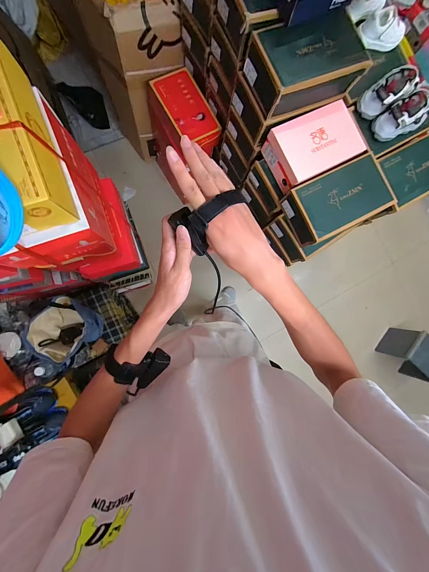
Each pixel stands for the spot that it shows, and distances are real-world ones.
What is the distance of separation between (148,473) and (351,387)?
28.3 cm

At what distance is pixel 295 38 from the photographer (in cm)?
66.4

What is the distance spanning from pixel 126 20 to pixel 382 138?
1.019m

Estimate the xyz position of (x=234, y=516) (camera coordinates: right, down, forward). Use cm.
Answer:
(1.5, 17.8, 18.3)

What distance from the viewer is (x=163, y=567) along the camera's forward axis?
0.165 metres

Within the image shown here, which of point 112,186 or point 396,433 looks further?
point 112,186

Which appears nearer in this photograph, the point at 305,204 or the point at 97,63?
the point at 305,204

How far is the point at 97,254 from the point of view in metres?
0.685

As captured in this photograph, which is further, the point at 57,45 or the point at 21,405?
the point at 57,45

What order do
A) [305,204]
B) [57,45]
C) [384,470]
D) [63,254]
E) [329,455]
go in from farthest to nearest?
[57,45] → [305,204] → [63,254] → [329,455] → [384,470]

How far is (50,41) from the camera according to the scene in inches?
55.80

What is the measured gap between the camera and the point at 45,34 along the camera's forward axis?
54.77 inches

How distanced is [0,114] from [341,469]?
654 millimetres

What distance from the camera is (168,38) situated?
0.961 metres

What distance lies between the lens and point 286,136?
0.761m

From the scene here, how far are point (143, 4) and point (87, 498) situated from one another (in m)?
1.391

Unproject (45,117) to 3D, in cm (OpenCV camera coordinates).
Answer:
(-34.2, -34.1, 47.9)

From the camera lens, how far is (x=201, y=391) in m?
0.334

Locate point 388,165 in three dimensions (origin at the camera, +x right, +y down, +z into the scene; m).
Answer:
(0.593, -0.412, 0.807)

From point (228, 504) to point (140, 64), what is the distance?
1417 mm

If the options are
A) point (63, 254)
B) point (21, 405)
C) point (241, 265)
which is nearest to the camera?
point (241, 265)

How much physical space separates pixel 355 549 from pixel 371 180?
914 mm

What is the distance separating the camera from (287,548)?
0.539 feet
